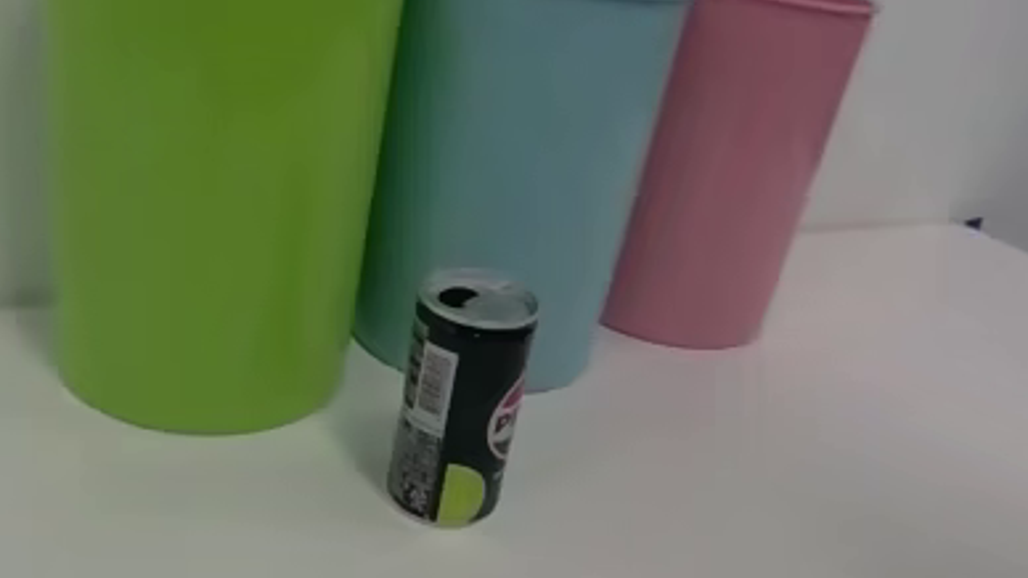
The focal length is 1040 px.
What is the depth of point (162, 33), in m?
0.401
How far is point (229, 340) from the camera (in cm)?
47.5
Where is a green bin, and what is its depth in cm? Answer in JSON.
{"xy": [213, 157], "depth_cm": 42.9}
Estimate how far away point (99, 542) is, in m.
0.416
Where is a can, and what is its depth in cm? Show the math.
Pixel: (462, 396)
Edge pixels: (434, 523), (484, 276)
Size in the image = sqrt((484 - 434)^2 + (523 - 276)^2) = 252 px
True size ≈ 11.1 cm
Distance = focal length * true size / size in the image = 1040 * 11.1 / 252 = 45.8 cm
